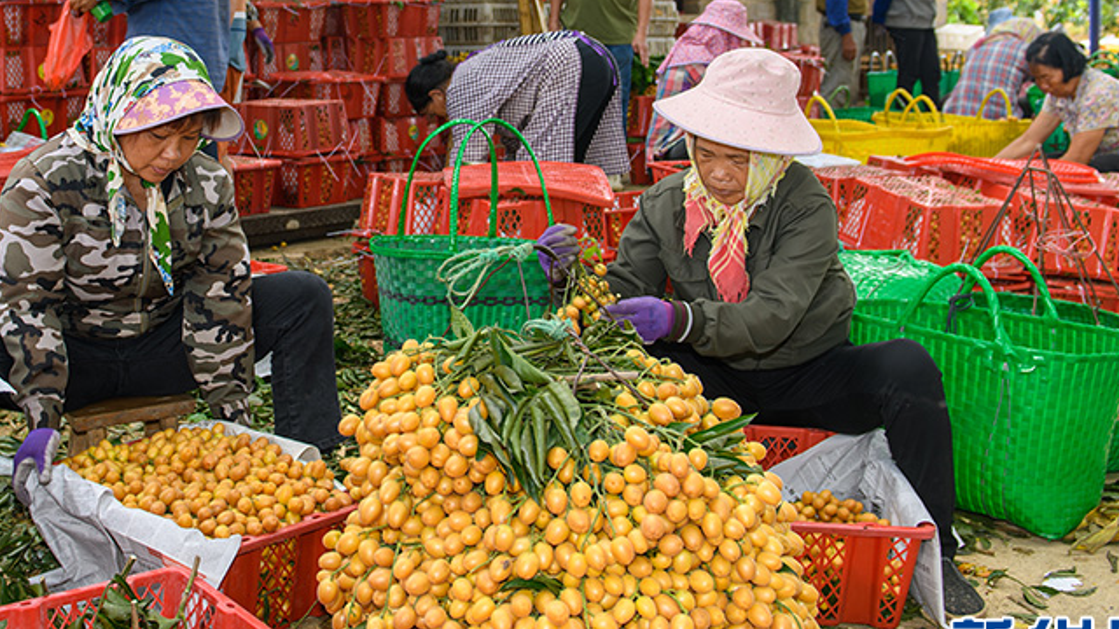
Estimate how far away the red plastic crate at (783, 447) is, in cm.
321.5
